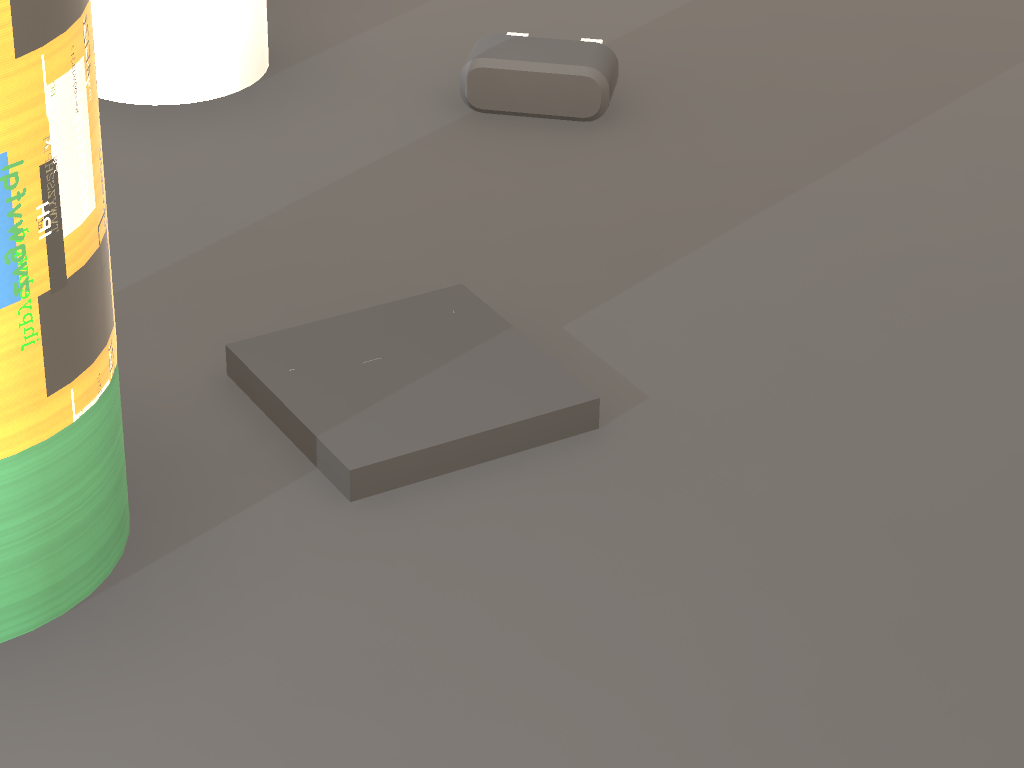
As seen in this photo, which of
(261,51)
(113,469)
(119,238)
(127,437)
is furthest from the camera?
(261,51)

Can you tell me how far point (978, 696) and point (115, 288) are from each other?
0.799 feet

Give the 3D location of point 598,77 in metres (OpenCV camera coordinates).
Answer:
(0.024, -0.085, 0.673)

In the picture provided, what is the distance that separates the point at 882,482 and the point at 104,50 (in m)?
0.279

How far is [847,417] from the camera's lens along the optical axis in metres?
0.543

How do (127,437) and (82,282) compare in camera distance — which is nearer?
(82,282)

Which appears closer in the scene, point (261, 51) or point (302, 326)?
point (302, 326)

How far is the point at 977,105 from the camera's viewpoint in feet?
2.283

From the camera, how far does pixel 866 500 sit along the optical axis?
20.19 inches

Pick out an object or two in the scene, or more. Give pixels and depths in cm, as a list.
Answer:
- charger (539, 77): 67.5 cm

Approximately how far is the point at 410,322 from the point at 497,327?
0.066 feet

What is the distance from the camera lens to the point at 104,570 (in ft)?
1.583

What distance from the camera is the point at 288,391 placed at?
21.00 inches

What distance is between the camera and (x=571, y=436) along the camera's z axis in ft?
1.751

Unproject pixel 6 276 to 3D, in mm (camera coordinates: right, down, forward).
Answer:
(-90, -19, 431)

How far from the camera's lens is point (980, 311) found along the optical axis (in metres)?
0.587

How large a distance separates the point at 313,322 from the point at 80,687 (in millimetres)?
134

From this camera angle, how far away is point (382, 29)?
74.0 cm
